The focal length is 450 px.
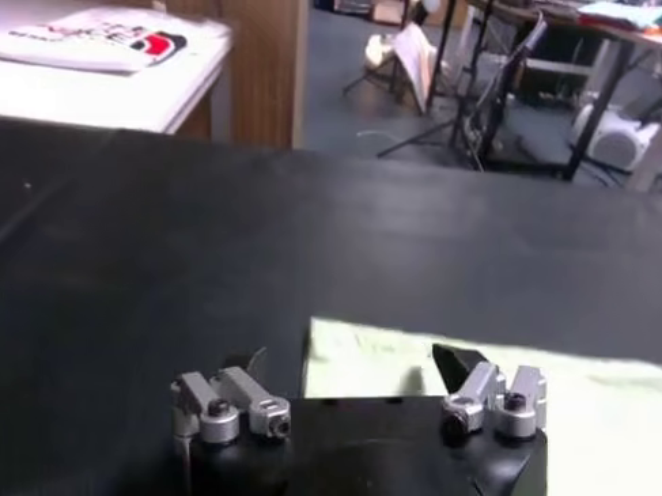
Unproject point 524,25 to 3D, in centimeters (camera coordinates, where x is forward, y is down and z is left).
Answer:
(193.4, -97.3, -84.4)

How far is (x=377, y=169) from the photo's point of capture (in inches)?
16.04

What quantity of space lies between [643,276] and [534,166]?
2300 mm

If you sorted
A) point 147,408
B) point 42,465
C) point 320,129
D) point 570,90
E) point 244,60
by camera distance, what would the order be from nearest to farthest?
1. point 42,465
2. point 147,408
3. point 244,60
4. point 320,129
5. point 570,90

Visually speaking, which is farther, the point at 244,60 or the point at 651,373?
the point at 244,60

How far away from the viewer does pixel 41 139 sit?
379mm

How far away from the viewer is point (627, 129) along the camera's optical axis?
232.2 cm

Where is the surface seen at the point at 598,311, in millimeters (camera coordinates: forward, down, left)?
(286, 41, -174)

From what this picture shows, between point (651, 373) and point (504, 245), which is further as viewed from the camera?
point (504, 245)

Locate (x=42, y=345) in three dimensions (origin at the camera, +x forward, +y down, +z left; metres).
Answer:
(0.214, 0.047, 0.139)

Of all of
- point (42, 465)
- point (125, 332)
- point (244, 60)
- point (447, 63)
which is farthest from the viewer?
point (447, 63)

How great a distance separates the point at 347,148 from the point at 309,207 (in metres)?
2.121

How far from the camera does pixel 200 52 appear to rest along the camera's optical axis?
67.0cm

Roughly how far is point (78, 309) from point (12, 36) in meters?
0.534

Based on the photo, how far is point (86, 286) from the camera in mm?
249

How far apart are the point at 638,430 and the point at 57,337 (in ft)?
0.942

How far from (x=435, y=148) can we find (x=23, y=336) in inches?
96.29

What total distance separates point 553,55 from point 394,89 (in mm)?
1332

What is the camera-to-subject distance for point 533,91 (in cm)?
357.3

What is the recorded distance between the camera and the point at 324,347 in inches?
9.24

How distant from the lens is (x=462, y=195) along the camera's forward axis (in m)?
0.388

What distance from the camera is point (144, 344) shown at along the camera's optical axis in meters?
0.222

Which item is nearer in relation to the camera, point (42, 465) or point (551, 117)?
point (42, 465)
